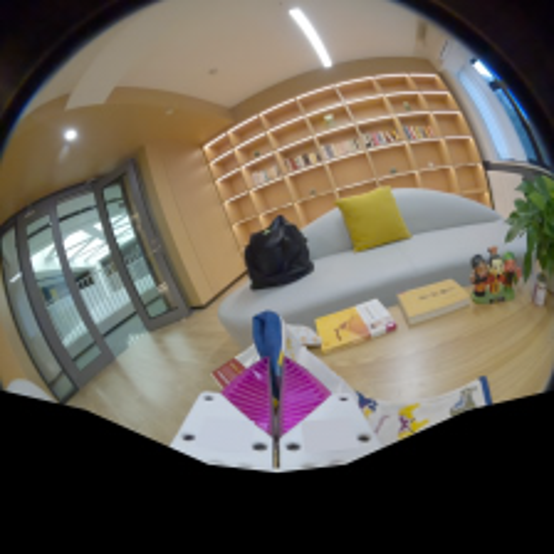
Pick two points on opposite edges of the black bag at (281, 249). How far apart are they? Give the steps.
Real size ≈ 34.2 cm
Opposite edges: (246, 260), (305, 243)
Size in pixels = sqrt((305 - 246)^2 + (260 - 243)^2) = 61 px
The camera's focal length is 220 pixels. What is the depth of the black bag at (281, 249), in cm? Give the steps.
Distance = focal length * real size / size in pixels = 220 * 34.2 / 61 = 123.3 cm
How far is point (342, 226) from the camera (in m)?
1.381
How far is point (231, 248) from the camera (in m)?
3.081
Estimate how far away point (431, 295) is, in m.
0.491
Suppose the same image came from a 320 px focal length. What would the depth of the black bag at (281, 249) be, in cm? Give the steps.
Distance = focal length * real size / size in pixels = 320 * 34.2 / 61 = 179.4 cm
